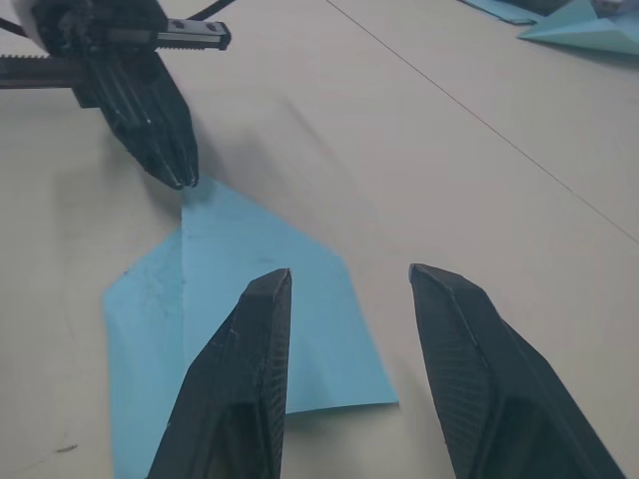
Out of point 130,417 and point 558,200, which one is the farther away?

point 558,200

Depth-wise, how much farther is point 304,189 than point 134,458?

10.7 cm

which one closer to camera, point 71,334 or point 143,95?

point 71,334

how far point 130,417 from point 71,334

4.5 cm

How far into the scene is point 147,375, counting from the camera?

14.2 cm

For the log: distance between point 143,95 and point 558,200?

26.2 cm

